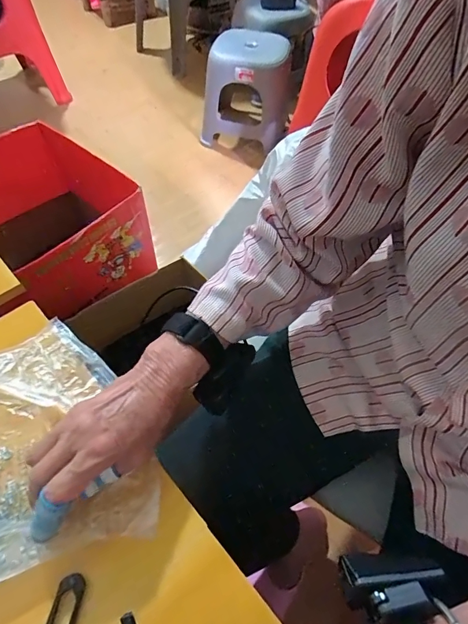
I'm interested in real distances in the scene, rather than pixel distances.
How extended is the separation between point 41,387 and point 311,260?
283 mm

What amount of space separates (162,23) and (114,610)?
8.009 feet

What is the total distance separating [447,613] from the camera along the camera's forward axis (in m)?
0.25

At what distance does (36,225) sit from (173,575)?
2.991 feet

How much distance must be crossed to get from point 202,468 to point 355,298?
0.797 ft

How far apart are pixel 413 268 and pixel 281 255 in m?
0.12

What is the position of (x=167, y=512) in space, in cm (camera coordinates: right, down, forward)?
(-5.4, 16.3, 30.5)

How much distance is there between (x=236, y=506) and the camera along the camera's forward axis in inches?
15.71

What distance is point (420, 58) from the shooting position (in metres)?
0.19

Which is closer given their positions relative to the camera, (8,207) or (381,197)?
(381,197)

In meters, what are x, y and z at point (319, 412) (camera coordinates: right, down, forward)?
(0.091, 0.107, 0.398)

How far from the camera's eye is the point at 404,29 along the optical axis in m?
0.18

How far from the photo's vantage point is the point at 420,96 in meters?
0.20

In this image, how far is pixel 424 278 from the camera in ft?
0.85

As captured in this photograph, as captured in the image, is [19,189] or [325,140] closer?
[325,140]

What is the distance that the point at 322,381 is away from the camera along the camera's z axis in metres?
0.40

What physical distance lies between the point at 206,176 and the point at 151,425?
3.905ft

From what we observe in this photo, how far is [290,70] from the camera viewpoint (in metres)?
1.28

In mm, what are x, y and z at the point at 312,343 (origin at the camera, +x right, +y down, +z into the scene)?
(88, 35, 421)

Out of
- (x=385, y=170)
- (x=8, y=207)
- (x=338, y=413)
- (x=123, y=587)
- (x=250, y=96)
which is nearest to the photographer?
(x=385, y=170)

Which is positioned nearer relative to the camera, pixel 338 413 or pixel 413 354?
pixel 413 354

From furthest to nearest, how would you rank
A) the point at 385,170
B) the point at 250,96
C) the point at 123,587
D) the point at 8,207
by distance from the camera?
the point at 250,96 > the point at 8,207 > the point at 123,587 > the point at 385,170

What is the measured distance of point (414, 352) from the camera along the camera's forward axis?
314mm
